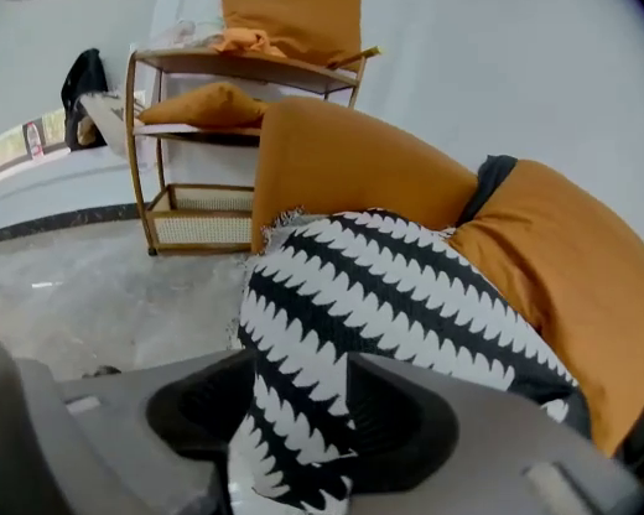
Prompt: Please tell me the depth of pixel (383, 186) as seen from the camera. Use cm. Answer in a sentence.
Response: The distance between the lens and pixel (383, 186) is 30.6cm.

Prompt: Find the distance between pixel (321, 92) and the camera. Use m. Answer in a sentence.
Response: The distance between the lens and pixel (321, 92) is 0.634m.

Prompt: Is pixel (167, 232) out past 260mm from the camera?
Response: yes

